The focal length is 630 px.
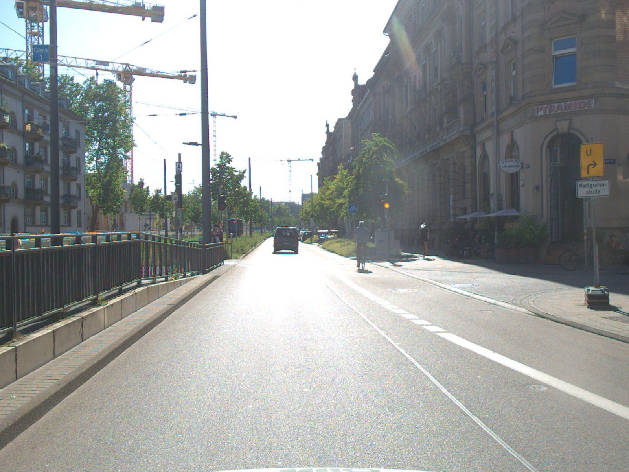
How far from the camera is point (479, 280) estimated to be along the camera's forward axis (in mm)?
18384

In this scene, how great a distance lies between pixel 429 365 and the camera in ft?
24.0

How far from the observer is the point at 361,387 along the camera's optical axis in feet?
20.6

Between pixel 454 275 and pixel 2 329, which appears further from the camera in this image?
pixel 454 275

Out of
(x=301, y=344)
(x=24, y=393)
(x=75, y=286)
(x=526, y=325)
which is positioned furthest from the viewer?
(x=526, y=325)

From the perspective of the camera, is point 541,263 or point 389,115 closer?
point 541,263

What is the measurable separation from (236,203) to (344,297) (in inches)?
1445

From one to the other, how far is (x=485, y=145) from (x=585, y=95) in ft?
25.8

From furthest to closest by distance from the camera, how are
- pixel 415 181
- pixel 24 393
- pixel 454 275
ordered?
pixel 415 181 > pixel 454 275 > pixel 24 393

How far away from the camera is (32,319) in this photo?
21.2 ft

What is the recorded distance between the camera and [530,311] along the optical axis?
1222 cm

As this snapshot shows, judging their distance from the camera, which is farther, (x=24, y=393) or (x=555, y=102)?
(x=555, y=102)

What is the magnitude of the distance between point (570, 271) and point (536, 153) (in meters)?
6.01

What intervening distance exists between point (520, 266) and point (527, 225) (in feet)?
7.39

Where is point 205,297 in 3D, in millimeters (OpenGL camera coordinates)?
(-2433, -1308, -14041)

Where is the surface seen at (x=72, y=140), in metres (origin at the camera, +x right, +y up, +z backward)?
(-28.34, 10.67, -73.49)

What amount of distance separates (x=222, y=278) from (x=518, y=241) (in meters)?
12.9

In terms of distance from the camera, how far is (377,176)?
4006 centimetres

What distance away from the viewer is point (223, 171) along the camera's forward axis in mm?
39869

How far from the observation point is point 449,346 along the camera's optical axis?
27.9ft

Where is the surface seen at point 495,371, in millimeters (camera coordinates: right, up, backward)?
(1990, -1425, -7068)

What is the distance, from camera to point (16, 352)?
18.7ft

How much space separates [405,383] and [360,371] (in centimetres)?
67
